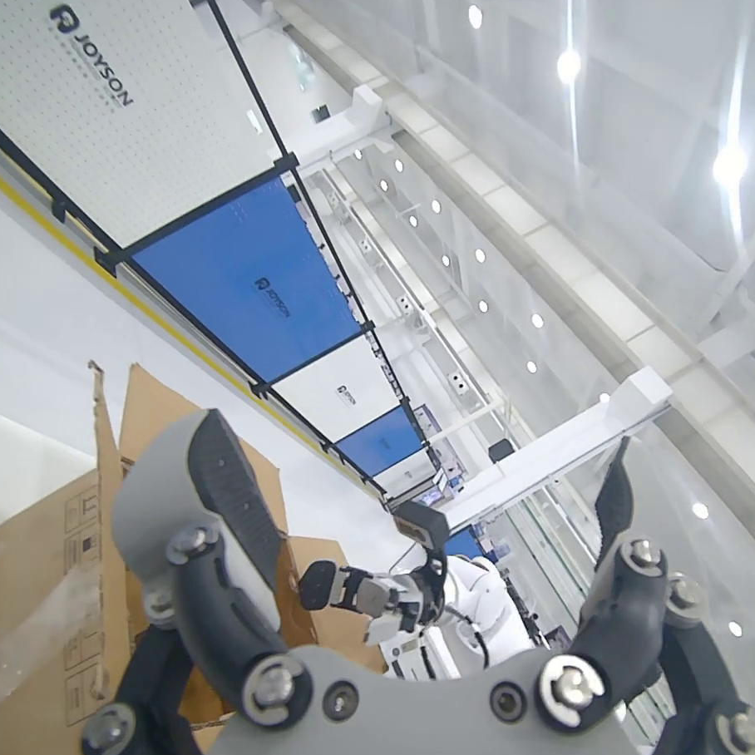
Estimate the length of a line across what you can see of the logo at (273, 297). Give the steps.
True size: about 34.8 cm
Opposite edges: (259, 278), (287, 317)
Size in pixels = sqrt((287 - 259)^2 + (317 - 278)^2) = 48 px
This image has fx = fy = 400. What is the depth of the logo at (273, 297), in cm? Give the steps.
Distance from the camera = focal length * true size / size in pixels = 400 * 34.8 / 48 = 290.0 cm
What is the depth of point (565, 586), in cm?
866.9
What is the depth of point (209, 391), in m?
2.561
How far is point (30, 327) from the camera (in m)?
1.372
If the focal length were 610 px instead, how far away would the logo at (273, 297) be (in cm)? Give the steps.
Distance from the camera = focal length * true size / size in pixels = 610 * 34.8 / 48 = 442.2 cm
